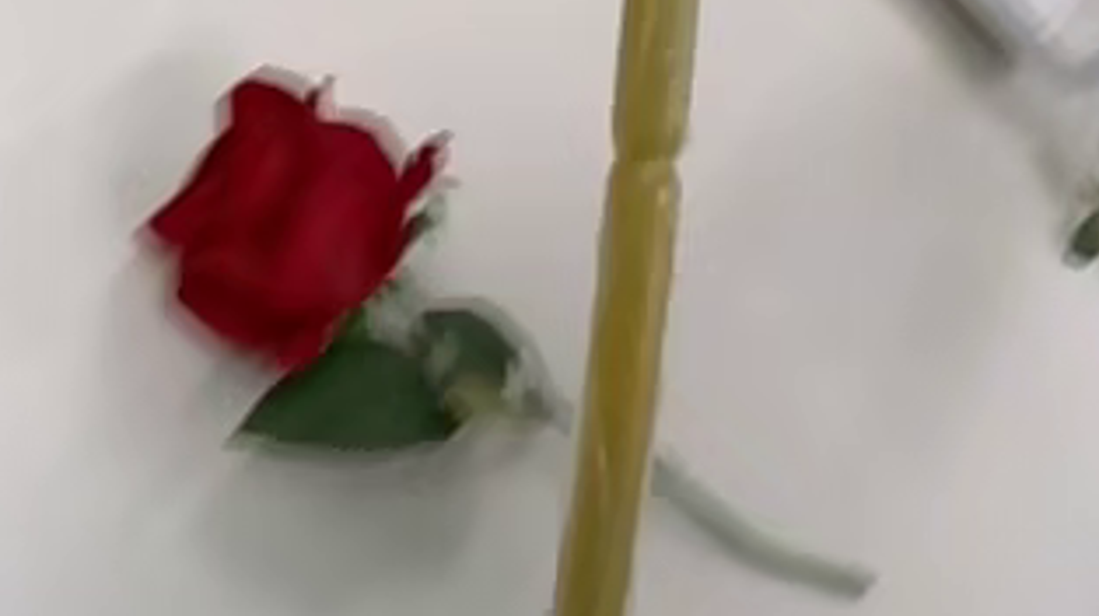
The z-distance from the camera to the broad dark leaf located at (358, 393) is 402 millimetres.
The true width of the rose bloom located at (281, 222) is 63 millimetres.
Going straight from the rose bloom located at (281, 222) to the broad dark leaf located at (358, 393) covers 56 millimetres.
